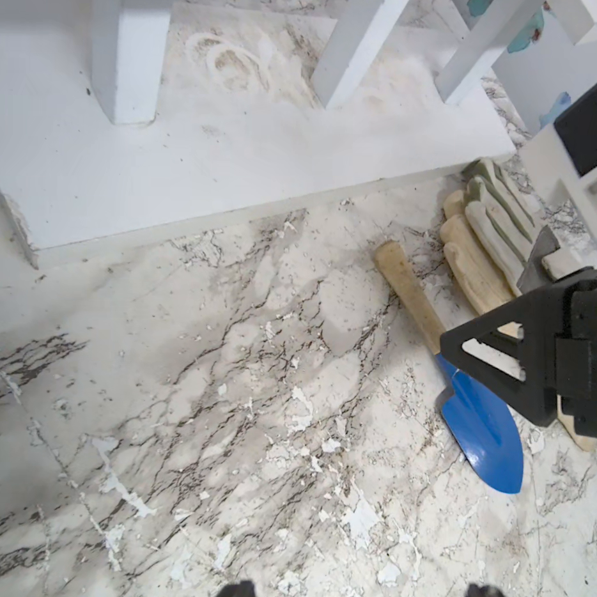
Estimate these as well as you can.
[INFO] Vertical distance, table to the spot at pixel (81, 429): 0.0 cm
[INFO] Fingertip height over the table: 15.2 cm
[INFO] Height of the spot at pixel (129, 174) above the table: 1.6 cm
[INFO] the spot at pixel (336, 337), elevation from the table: 0.0 cm
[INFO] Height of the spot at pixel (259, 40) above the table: 1.6 cm
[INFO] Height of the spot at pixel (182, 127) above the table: 1.6 cm
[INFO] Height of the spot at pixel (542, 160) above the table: 15.6 cm
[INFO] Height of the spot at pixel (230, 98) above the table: 1.5 cm
